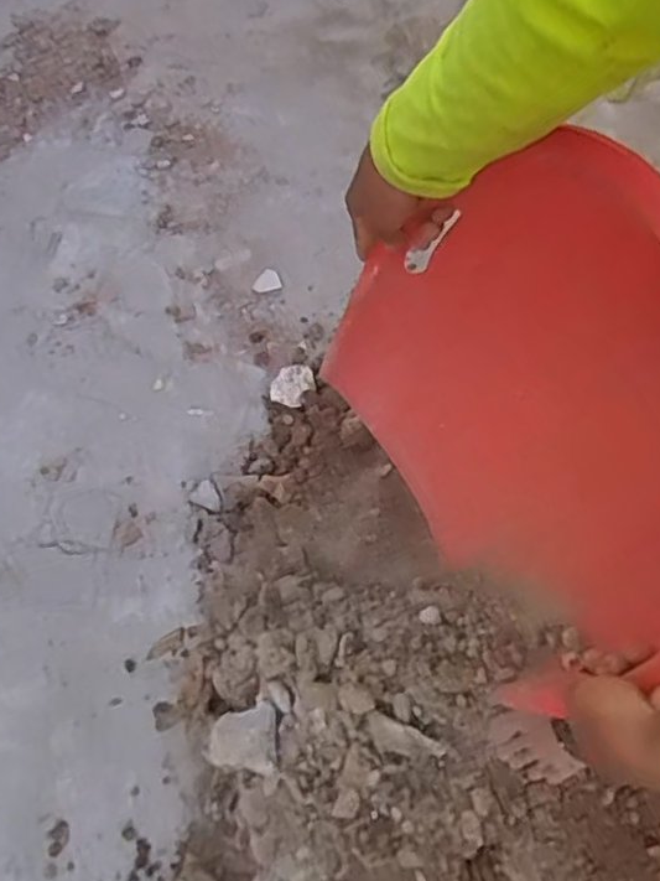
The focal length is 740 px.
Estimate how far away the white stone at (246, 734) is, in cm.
73.9
